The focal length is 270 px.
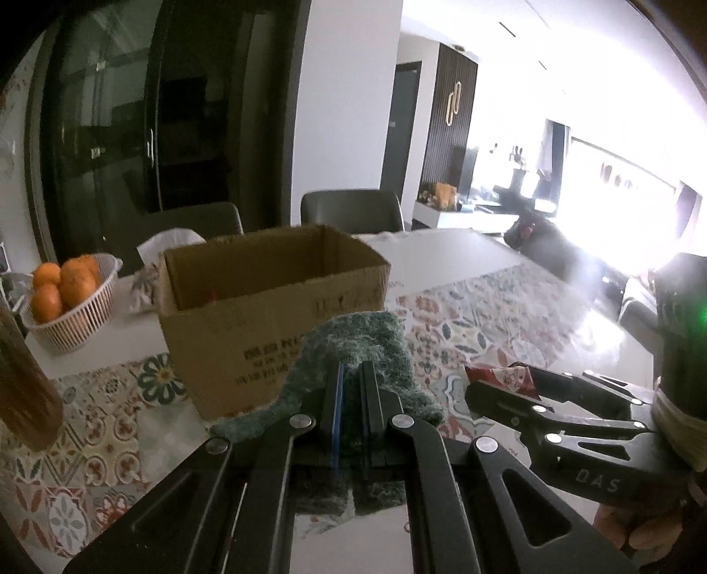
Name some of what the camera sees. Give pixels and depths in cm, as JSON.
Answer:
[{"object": "open cardboard box", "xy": [270, 305], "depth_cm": 22.1}, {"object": "fuzzy green cloth", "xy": [363, 340], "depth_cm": 14.8}]

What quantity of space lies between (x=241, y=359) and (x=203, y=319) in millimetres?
60

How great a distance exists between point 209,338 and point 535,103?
5063 millimetres

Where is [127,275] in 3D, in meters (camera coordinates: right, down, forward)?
(-0.523, -0.058, 0.477)

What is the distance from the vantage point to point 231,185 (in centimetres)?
138.6

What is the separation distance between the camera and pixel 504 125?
105.74 inches

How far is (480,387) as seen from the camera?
0.132 m

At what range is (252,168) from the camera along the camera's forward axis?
4.574ft

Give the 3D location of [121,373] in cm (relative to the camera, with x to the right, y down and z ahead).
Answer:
(-32.9, 10.5, 27.7)

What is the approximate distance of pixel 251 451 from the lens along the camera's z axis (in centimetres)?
6.8

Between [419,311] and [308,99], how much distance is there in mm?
1285

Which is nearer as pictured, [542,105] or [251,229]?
[251,229]

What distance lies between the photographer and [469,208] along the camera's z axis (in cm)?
280.3

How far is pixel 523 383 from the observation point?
14.1 centimetres

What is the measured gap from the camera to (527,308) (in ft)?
1.764

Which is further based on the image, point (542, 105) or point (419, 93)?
point (542, 105)

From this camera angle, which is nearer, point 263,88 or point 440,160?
point 263,88

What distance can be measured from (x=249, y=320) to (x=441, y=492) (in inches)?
7.94
